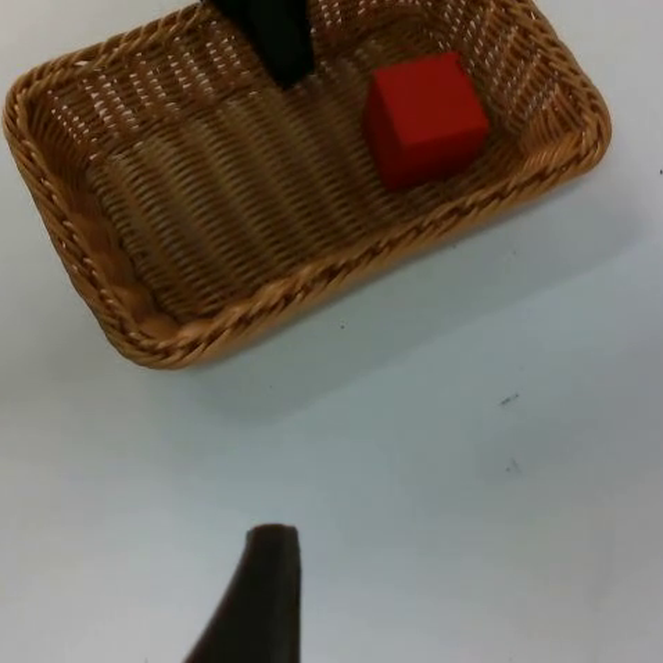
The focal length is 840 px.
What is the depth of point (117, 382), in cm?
47.4
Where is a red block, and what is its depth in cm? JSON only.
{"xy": [425, 125], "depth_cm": 44.9}
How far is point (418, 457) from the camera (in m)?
0.457
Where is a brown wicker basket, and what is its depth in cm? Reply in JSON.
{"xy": [210, 199], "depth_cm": 49.8}
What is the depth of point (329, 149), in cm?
50.7
